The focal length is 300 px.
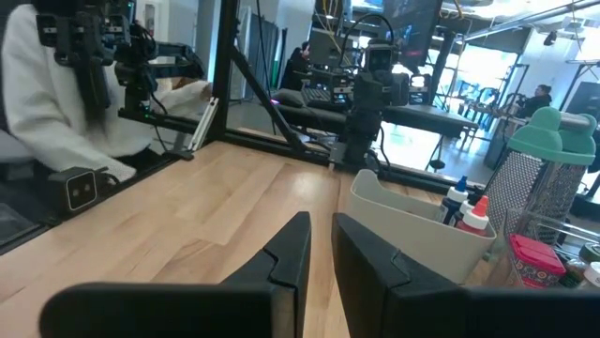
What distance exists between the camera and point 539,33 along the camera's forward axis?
398.7 centimetres

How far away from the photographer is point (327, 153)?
31.97 inches

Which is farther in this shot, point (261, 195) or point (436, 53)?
point (436, 53)

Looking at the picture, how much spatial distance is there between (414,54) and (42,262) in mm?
1148

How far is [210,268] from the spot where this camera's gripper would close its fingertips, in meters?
0.279

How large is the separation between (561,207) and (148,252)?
0.592m

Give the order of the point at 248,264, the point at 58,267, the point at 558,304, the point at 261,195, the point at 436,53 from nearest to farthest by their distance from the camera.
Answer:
the point at 558,304 → the point at 248,264 → the point at 58,267 → the point at 261,195 → the point at 436,53

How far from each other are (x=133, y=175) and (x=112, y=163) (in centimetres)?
6.0

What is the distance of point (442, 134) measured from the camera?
3.718 ft

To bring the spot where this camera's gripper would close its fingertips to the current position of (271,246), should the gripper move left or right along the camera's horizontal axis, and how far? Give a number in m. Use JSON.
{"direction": "left", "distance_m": 0.017}

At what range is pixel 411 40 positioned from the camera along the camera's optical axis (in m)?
1.112

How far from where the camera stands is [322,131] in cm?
113.6

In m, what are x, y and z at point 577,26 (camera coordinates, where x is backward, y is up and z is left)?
(-3.784, 1.799, -3.506)

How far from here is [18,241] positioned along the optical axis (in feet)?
1.079

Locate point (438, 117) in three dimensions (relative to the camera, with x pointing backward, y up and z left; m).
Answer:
(-1.107, 0.193, -0.513)

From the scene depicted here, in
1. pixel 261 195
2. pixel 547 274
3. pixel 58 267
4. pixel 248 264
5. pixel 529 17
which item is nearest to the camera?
pixel 248 264

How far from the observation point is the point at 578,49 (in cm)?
378.1

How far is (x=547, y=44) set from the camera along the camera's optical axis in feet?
12.924

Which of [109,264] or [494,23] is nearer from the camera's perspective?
[109,264]

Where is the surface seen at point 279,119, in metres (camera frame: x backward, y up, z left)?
(-0.759, 0.127, 0.044)

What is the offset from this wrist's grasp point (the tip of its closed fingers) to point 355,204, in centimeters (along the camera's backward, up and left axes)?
(-31.0, -2.7, -6.9)

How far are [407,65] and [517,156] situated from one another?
0.747 metres

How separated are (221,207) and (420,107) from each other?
1021mm

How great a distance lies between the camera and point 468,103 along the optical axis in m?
4.221

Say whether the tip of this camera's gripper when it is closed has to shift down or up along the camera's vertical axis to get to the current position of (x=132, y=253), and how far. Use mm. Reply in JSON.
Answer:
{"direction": "down", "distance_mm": 76}

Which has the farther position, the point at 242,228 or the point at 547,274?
the point at 242,228

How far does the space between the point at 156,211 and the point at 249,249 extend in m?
0.152
